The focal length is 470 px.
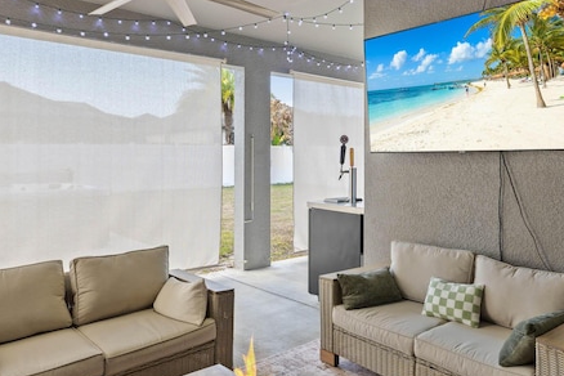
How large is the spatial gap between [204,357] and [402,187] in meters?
2.00

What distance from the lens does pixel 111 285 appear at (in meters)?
2.97

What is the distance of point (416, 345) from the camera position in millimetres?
2575

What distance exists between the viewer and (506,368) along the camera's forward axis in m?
2.17

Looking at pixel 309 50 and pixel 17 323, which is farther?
pixel 309 50

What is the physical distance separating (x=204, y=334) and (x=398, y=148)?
199 centimetres

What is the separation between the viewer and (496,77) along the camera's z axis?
296cm

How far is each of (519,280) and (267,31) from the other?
13.4 ft

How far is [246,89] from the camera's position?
5874mm

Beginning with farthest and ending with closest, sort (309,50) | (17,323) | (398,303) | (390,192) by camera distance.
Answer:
(309,50) > (390,192) > (398,303) > (17,323)

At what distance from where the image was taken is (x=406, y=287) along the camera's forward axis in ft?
10.6

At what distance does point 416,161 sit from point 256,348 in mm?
1902

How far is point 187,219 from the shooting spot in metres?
5.34

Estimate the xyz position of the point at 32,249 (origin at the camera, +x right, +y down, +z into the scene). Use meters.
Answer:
(-2.24, 0.56, 4.33)

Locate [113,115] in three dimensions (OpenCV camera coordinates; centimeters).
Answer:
(-165, -71, 478)

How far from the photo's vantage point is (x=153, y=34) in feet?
16.7

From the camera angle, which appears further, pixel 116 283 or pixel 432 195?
pixel 432 195

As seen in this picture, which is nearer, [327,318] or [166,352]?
[166,352]

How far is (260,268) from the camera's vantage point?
20.1 ft

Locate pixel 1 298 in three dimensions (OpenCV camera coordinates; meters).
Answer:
(-1.53, 0.61, 2.63)

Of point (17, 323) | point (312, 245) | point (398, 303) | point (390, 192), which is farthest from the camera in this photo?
point (312, 245)

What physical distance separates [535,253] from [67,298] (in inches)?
116

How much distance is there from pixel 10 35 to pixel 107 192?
1.56 meters
